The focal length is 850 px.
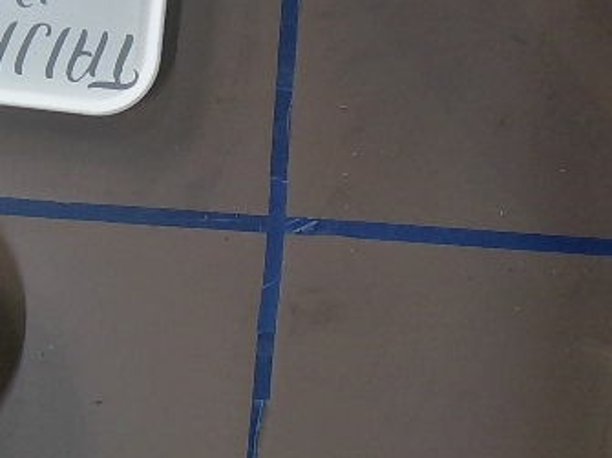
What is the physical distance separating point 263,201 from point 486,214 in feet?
0.416

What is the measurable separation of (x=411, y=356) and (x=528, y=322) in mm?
70

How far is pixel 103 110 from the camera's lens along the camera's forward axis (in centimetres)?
45.4

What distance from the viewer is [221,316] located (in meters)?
0.480

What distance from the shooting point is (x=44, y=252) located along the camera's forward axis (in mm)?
467

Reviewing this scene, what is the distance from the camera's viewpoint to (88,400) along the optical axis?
475mm

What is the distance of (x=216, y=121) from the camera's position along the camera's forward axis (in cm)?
47.2

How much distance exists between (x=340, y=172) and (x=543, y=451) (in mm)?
200

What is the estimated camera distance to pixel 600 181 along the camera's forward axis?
1.630 ft

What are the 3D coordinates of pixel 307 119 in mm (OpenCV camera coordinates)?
(1, -62, 477)

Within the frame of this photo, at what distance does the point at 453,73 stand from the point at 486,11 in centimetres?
3.9

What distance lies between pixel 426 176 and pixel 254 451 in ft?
0.607

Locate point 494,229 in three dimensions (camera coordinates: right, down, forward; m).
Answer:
(0.106, 0.000, 0.493)

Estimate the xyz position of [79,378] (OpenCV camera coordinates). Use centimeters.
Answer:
(-12.8, 8.5, 47.4)

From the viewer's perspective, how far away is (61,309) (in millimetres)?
470

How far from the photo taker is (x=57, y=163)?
464mm

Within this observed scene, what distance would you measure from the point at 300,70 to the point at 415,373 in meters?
0.184

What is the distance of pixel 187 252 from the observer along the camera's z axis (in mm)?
475
